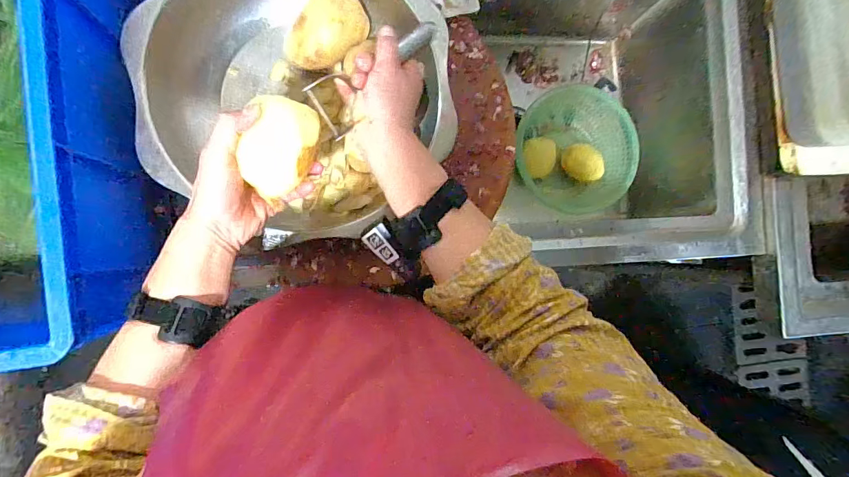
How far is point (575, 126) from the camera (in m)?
0.825
